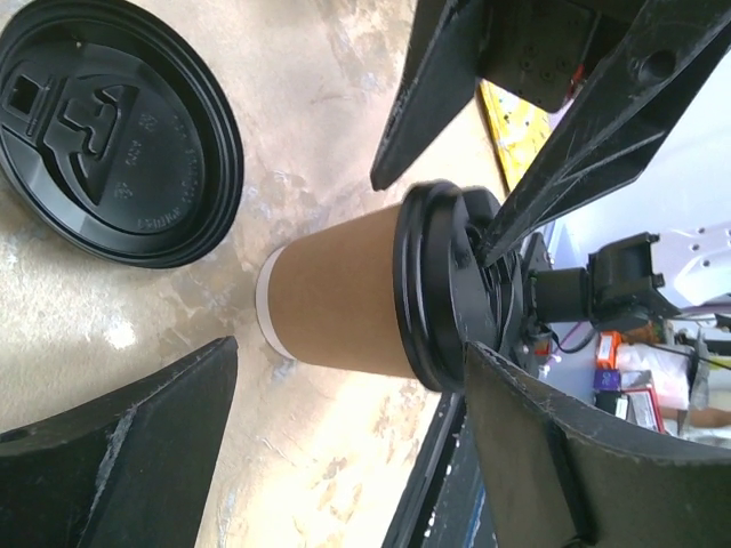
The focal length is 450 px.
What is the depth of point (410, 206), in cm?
14.9
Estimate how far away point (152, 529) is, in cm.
9.0
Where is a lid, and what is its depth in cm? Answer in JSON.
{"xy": [120, 142], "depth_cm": 16.0}
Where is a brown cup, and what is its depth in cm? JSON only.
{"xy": [326, 303], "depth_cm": 16.3}
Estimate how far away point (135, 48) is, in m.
0.166
